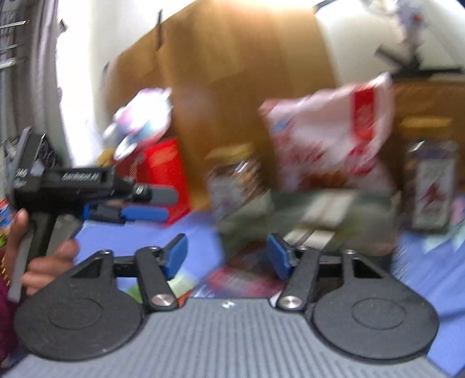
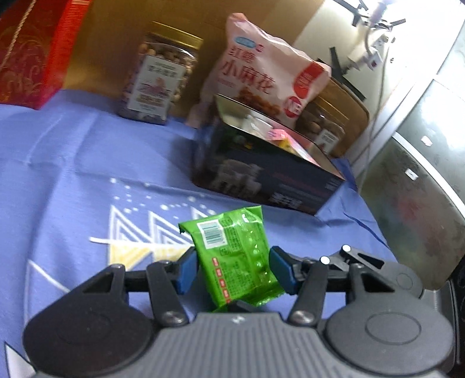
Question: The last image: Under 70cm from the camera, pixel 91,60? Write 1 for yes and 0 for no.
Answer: 1

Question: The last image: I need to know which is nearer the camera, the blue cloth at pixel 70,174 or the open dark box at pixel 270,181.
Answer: blue cloth

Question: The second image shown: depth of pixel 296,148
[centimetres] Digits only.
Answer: 27.9

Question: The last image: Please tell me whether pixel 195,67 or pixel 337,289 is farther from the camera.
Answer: pixel 195,67

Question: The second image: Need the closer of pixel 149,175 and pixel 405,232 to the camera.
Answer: pixel 149,175

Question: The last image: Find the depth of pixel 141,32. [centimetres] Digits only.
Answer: 28.0

